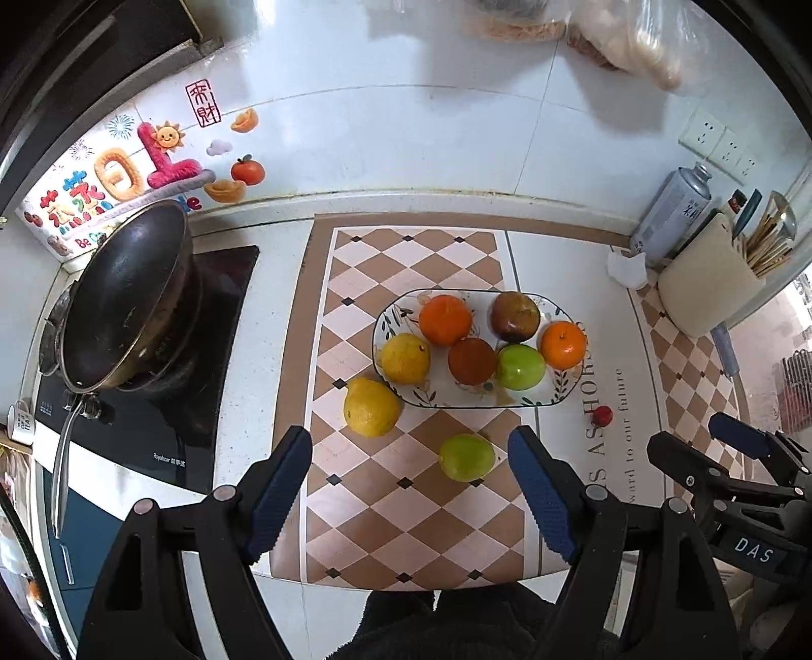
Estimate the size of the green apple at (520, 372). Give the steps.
Actual size ≈ 5.3 cm
Edge pixels: (520, 344), (520, 390)
Apparent size = 390 - 344 = 46 px
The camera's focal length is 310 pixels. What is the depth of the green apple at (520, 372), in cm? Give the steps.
Depth = focal length · actual size / apparent size = 310 · 5.3 / 46 = 35.7 cm
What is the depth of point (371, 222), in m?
0.495
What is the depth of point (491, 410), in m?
0.371
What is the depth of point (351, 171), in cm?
43.1
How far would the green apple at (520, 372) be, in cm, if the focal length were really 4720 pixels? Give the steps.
Depth = focal length · actual size / apparent size = 4720 · 5.3 / 46 = 543.8 cm
